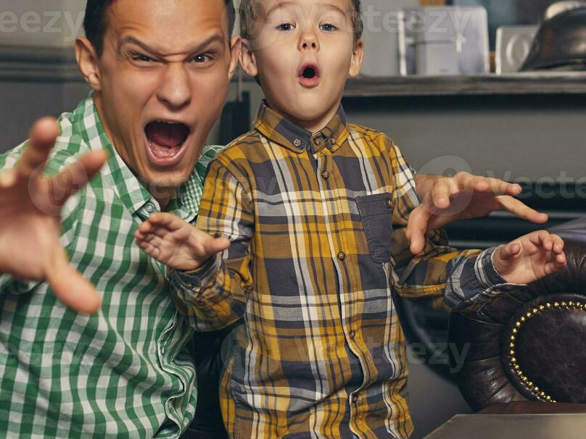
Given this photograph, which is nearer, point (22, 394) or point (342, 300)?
point (22, 394)

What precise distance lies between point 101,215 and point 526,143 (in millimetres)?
1821

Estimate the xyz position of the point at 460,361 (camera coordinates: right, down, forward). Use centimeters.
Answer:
(27, 23, 174)

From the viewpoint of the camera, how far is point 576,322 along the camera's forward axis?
64.9 inches

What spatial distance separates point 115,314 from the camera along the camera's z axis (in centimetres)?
122

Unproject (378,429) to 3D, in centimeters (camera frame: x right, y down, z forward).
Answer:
(11, 27, 139)

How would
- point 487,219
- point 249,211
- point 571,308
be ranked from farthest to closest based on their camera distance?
1. point 487,219
2. point 571,308
3. point 249,211

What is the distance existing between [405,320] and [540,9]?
1059mm

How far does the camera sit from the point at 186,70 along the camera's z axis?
4.07ft

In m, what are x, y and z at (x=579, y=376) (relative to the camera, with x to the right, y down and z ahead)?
(0.43, 0.24, 1.63)

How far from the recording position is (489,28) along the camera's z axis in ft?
10.7

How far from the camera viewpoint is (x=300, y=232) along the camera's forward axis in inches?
54.7

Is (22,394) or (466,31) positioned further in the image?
(466,31)

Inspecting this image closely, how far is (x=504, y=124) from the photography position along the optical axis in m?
2.83

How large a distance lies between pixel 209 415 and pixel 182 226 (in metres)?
0.52

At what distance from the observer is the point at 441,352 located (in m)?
2.84

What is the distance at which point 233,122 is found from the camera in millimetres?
2829

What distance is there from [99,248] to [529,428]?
0.51 m

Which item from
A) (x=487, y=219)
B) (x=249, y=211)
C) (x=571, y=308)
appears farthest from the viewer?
(x=487, y=219)

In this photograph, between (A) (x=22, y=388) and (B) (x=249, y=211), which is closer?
(A) (x=22, y=388)

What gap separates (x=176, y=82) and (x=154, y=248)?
21 centimetres

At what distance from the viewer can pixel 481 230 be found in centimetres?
285

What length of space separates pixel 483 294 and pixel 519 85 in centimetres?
140
